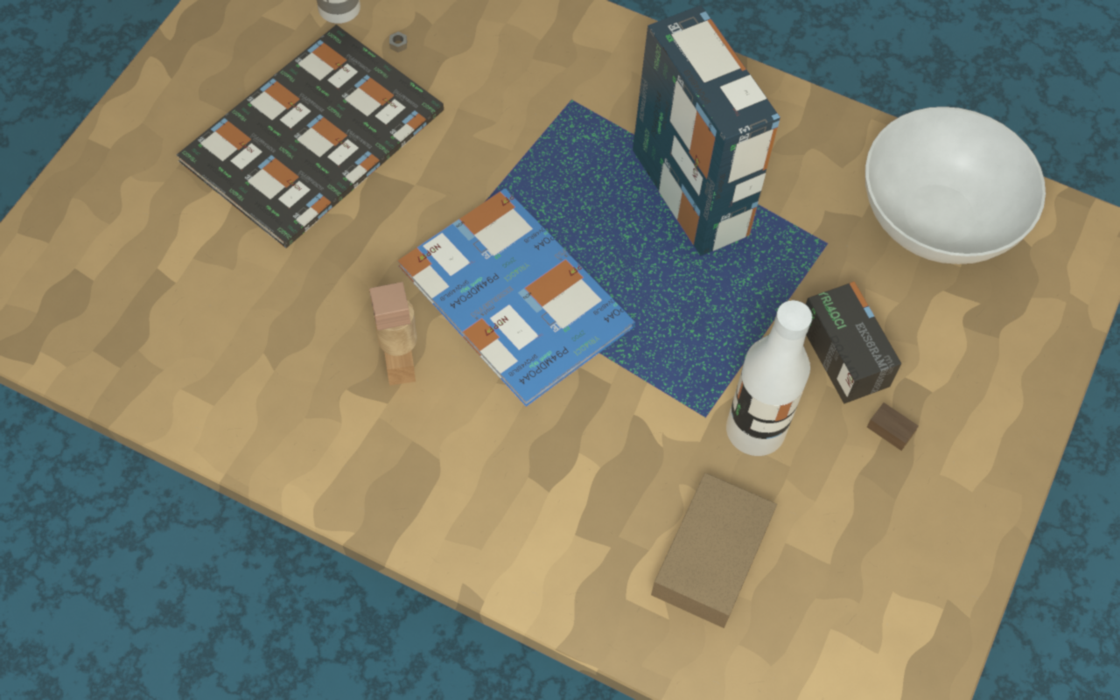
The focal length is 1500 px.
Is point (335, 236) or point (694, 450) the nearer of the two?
point (694, 450)

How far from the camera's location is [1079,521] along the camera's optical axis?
235.5 cm

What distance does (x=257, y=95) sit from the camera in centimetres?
166.4

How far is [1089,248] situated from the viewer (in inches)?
63.64

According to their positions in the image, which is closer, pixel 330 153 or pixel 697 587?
pixel 697 587

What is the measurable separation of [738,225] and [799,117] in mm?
189

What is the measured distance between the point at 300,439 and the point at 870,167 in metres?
0.659

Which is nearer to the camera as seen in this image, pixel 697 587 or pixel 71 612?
pixel 697 587

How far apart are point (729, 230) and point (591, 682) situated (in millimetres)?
893

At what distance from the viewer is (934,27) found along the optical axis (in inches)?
110.79

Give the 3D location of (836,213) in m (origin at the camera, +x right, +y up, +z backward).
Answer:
(0.299, 0.148, -1.628)

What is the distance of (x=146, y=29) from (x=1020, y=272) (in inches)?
70.01

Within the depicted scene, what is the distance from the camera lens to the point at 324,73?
1681mm

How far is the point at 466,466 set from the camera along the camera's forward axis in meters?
1.476

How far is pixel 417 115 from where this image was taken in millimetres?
1658

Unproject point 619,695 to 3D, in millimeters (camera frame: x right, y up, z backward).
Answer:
(88, -507, -2204)

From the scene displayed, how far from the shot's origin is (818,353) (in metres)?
1.538
